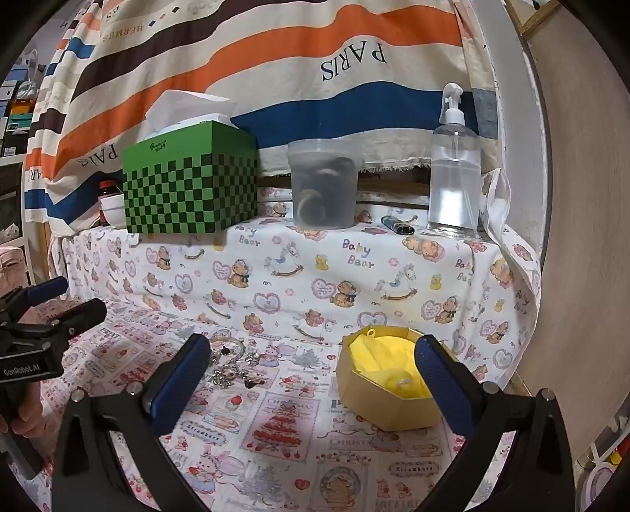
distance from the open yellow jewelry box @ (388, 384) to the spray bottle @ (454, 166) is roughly 257 millimetres
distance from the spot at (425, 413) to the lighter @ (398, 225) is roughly 198 millimetres
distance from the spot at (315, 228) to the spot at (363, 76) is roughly 208 millimetres
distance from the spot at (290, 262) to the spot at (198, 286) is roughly 141 millimetres
